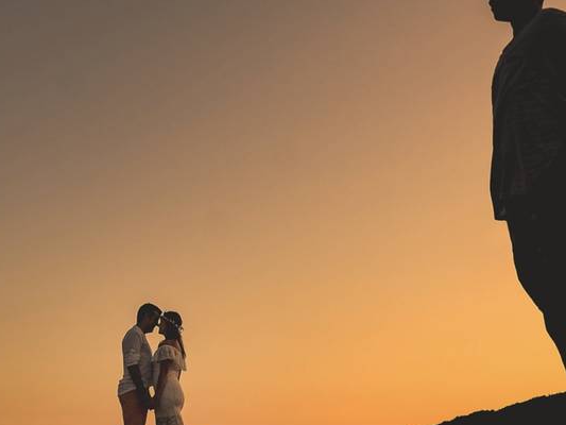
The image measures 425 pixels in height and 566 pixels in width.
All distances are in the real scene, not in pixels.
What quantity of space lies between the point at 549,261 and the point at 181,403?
8.84 metres

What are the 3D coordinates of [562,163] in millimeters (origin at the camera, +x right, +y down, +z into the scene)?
(1447, -256, 4550)

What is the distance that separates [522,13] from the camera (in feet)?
16.9

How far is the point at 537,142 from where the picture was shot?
471 cm

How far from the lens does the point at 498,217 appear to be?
494cm

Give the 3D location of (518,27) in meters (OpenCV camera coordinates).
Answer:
(1.40, -1.10, 5.19)

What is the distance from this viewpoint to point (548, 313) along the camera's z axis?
15.5 feet

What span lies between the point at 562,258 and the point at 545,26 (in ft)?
4.23

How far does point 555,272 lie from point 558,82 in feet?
3.38

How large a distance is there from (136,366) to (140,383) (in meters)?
0.24

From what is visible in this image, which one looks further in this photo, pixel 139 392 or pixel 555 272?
pixel 139 392

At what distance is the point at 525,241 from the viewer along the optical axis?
4785mm

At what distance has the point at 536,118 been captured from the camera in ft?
15.6

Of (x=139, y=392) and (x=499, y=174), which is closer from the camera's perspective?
(x=499, y=174)

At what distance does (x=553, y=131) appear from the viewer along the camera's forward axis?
15.3ft

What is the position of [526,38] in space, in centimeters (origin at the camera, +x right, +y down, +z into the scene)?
(136, -97, 491)

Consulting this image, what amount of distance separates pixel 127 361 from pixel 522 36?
340 inches

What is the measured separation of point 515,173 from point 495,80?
26.4 inches

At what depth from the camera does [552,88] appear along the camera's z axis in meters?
4.75

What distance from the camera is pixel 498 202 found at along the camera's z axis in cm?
494

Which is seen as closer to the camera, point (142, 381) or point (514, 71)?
point (514, 71)
